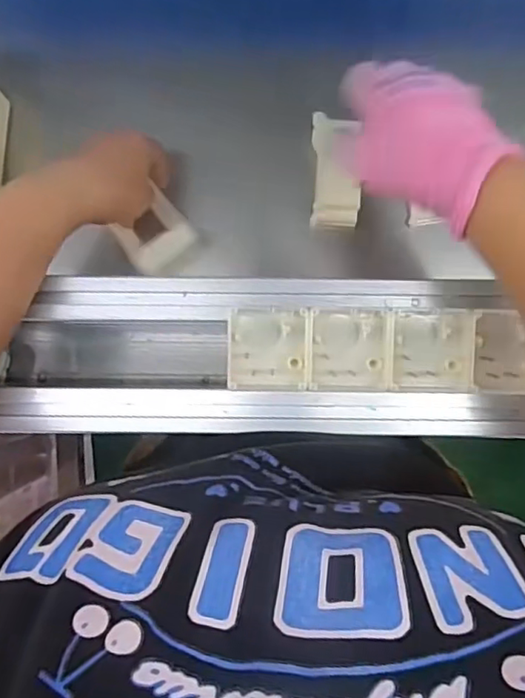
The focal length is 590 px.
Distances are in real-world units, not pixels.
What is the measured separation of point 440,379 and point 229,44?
0.452 metres

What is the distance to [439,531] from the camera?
240 millimetres

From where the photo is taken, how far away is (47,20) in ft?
1.821

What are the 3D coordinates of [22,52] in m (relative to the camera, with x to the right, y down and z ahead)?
(-0.230, -0.285, 0.566)

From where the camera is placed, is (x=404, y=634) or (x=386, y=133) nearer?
(x=404, y=634)

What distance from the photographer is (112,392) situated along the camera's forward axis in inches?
15.11

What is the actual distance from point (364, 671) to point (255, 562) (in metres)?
0.055

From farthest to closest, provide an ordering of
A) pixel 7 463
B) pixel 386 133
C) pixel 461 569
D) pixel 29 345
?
pixel 7 463, pixel 29 345, pixel 386 133, pixel 461 569

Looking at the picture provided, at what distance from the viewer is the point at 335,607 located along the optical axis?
8.44 inches

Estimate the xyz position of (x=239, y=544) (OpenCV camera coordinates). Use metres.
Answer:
(-0.009, 0.078, 0.234)

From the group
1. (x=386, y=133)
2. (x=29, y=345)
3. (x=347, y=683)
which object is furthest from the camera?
(x=29, y=345)

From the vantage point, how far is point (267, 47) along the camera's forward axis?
0.631 metres

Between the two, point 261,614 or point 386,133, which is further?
point 386,133

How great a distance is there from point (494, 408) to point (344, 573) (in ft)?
0.703

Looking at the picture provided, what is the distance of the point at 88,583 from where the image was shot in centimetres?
21.3

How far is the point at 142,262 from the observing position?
46.4cm

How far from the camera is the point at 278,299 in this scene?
391mm

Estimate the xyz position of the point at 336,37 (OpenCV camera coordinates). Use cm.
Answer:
(7.8, -32.9, 62.0)

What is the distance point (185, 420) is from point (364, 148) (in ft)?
0.683

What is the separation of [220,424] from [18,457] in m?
0.321

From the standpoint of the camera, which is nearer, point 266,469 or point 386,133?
point 266,469

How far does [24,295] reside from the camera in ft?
1.186

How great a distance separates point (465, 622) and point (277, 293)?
236 mm
